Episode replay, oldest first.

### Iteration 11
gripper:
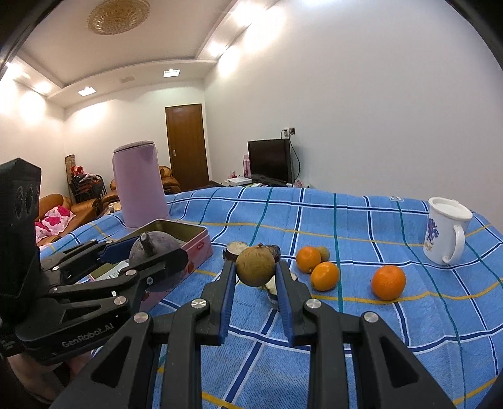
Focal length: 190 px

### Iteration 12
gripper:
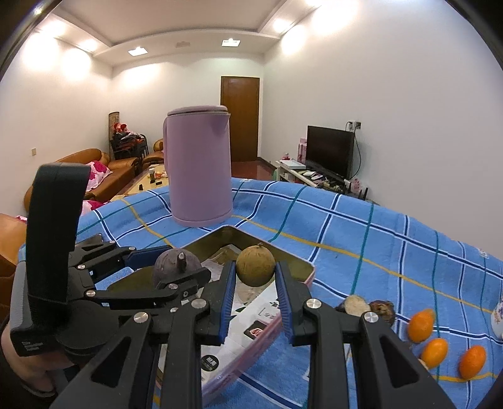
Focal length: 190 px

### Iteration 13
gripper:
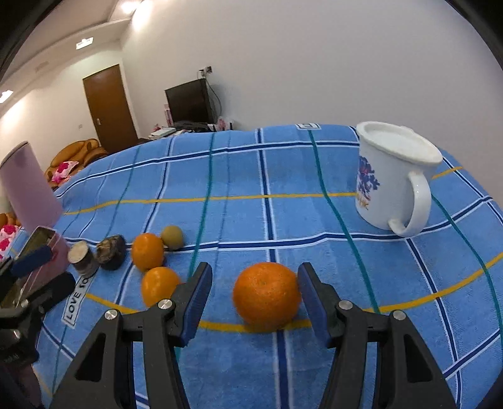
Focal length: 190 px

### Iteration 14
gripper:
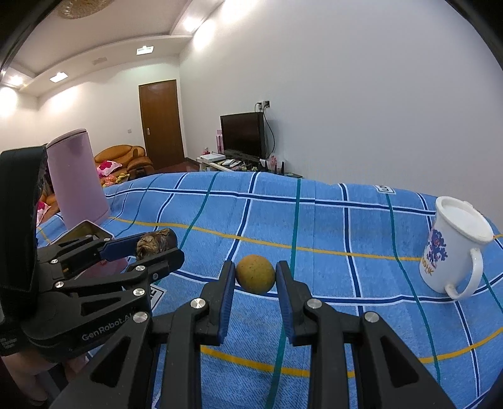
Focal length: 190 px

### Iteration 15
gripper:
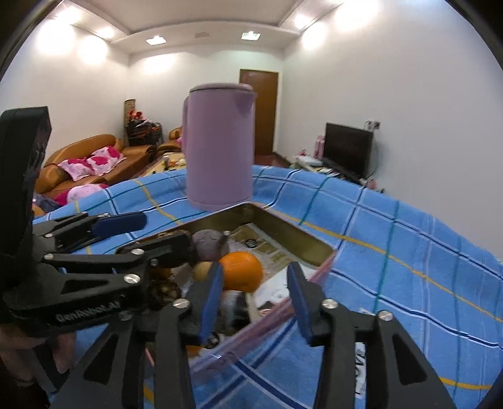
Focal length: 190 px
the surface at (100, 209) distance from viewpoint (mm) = 294
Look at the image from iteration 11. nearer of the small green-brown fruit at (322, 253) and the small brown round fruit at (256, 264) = small brown round fruit
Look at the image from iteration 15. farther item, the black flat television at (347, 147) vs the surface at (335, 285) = black flat television at (347, 147)
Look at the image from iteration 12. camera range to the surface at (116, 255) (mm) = 141
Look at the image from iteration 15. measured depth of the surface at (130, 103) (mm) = 3055
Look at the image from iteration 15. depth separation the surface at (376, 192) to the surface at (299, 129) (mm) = 2713
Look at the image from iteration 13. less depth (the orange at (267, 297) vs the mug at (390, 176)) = orange
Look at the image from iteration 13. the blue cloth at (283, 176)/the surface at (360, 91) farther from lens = surface at (360, 91)
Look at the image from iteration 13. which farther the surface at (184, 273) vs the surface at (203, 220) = surface at (203, 220)
